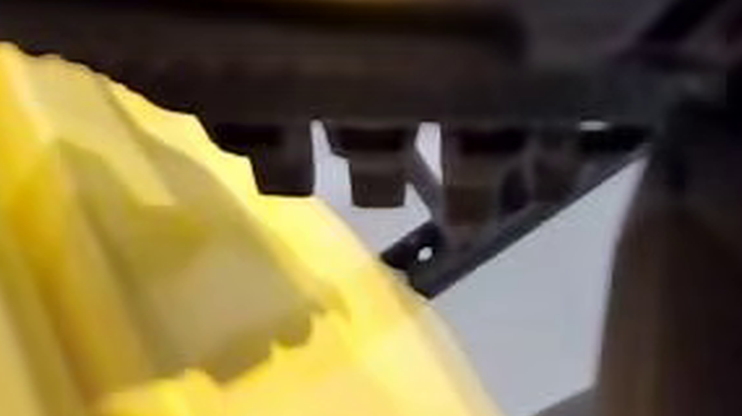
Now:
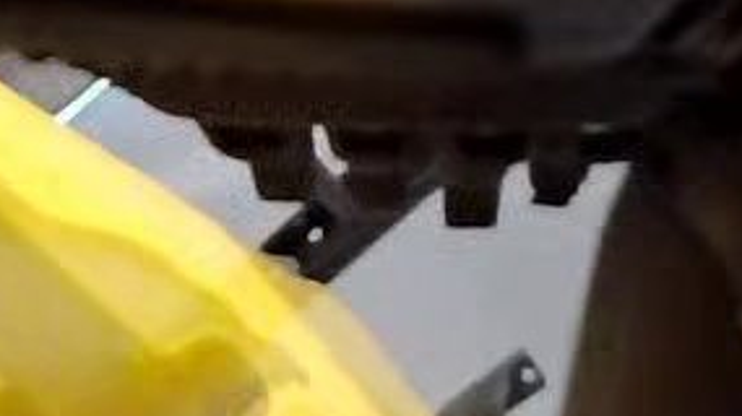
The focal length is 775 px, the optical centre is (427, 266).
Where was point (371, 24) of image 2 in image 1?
on the gripper
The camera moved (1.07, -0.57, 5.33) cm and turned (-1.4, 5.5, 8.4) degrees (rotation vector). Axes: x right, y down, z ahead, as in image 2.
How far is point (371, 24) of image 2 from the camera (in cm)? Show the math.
Match in image 1: it moves with the camera, so can't triangulate
Estimated depth ≈ 5.1 cm
